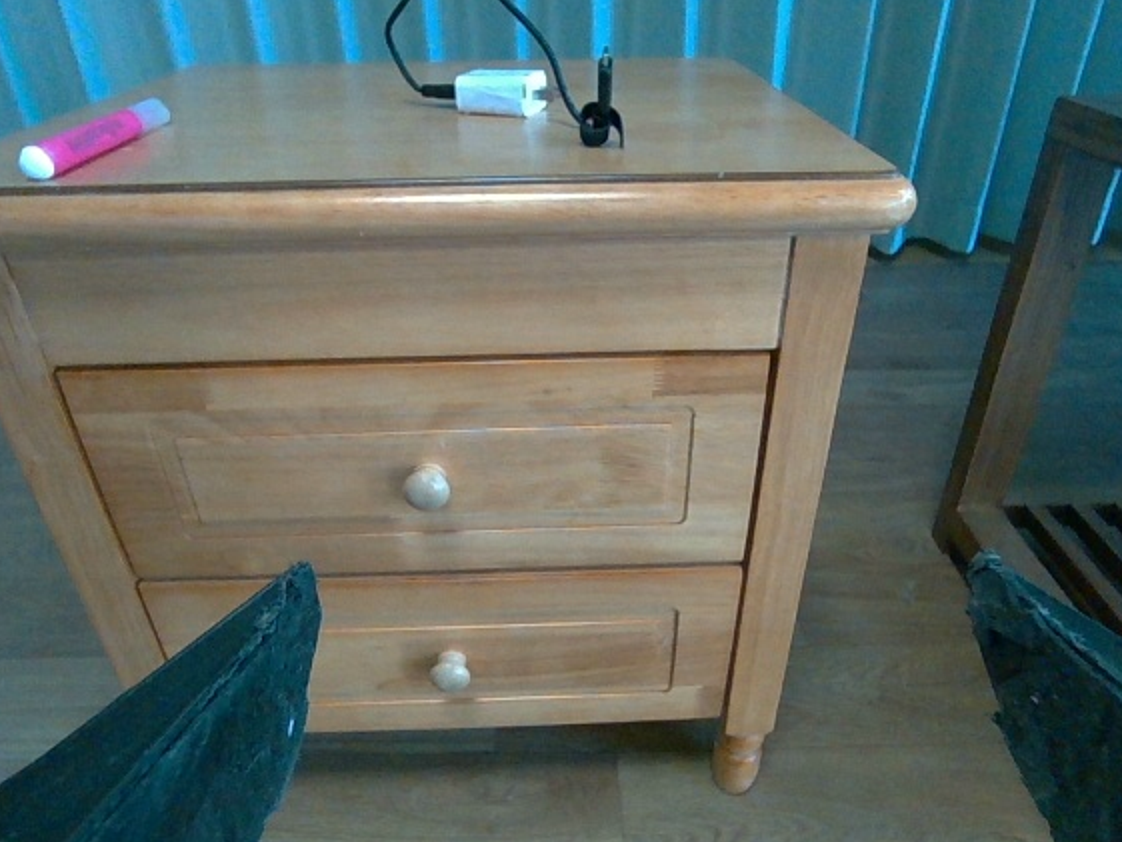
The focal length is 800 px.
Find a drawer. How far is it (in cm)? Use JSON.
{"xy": [243, 471], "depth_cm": 44.3}
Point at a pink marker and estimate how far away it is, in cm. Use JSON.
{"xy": [43, 161], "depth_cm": 36.3}
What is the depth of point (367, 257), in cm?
37.9
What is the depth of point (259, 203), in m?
0.36
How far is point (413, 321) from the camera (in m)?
0.40
